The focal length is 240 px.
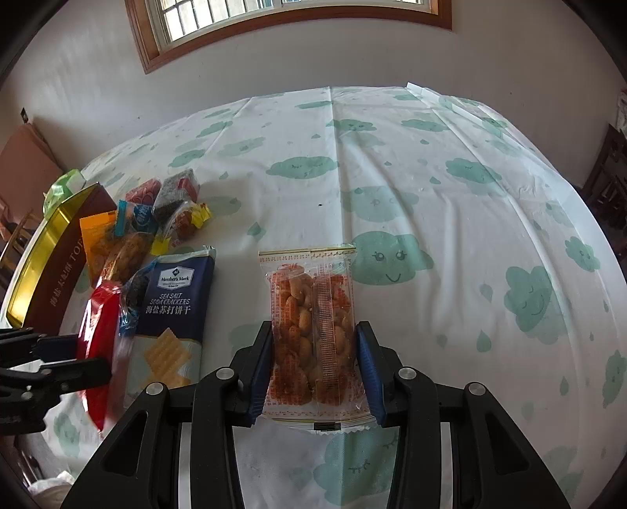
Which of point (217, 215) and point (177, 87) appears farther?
point (177, 87)

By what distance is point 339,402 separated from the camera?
9.8 centimetres

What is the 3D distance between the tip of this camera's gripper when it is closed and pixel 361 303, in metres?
0.031

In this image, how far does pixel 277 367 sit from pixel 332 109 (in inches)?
14.51

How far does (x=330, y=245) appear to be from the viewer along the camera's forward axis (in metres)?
0.165

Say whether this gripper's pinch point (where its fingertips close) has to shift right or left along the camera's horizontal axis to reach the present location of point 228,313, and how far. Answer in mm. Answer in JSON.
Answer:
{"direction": "left", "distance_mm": 56}

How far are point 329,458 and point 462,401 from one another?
7.1 centimetres

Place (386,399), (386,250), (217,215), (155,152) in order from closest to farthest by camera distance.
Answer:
(386,399)
(386,250)
(217,215)
(155,152)

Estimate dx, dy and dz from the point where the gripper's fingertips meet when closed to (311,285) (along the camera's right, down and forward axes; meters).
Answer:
(-0.003, -0.027, -0.010)

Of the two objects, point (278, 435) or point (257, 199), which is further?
point (257, 199)

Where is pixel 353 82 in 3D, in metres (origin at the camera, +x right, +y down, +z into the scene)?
(0.177, -0.836, 0.863)

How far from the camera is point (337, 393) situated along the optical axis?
99 mm

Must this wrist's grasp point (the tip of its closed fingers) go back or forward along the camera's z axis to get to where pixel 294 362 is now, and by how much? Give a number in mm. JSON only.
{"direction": "back", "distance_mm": 26}

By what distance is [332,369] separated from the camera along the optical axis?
10.2 centimetres

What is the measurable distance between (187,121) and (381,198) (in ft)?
1.632

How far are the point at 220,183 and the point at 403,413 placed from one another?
0.250 metres

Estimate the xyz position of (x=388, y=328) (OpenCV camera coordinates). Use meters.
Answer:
(0.041, 0.035, 0.127)

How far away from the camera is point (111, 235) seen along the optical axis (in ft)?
0.528

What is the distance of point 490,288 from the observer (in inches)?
5.14

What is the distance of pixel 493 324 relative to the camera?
0.116m

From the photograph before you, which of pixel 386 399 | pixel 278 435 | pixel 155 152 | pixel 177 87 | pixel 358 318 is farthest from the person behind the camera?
pixel 177 87

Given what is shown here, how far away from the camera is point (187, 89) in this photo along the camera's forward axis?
34.50 inches

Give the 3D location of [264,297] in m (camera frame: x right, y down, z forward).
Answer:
(-0.031, 0.020, 0.147)

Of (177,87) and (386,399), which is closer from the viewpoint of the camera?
(386,399)

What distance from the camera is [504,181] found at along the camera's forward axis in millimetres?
192

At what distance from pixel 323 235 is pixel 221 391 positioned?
12.7 centimetres

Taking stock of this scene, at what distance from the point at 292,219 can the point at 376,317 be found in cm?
9.9
